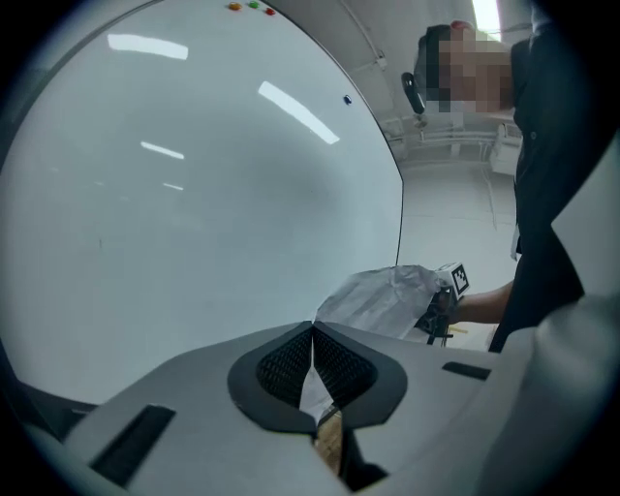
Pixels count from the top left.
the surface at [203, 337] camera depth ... 143 millimetres
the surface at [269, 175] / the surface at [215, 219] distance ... 97 millimetres
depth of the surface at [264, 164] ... 184 millimetres
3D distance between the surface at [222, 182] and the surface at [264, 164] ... 67 millimetres
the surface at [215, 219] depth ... 149 millimetres
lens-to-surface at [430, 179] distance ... 1829 millimetres
